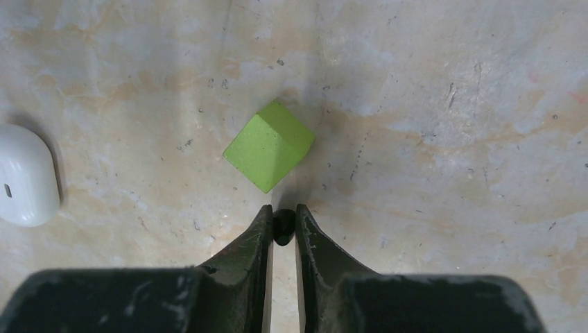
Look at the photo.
I need to know: is point (297, 69) over 50 millimetres from the camera?
(A) Yes (B) No
Answer: A
What's the camera's distance to point (216, 87)?
(A) 356 millimetres (B) 139 millimetres (C) 223 millimetres
Answer: B
Depth of point (98, 252) from the viewer?
(A) 416 millimetres (B) 812 millimetres (C) 1585 millimetres (D) 213 millimetres
Answer: D
Estimate the camera's range to point (564, 275).
(A) 135 millimetres (B) 292 millimetres (C) 629 millimetres (D) 1355 millimetres
Answer: A
Find out if point (461, 207) is farther than 300 millimetres from the camera
(A) No (B) Yes
Answer: A
What's the depth of point (421, 59) in this frame?
(A) 114 millimetres (B) 229 millimetres
Answer: A
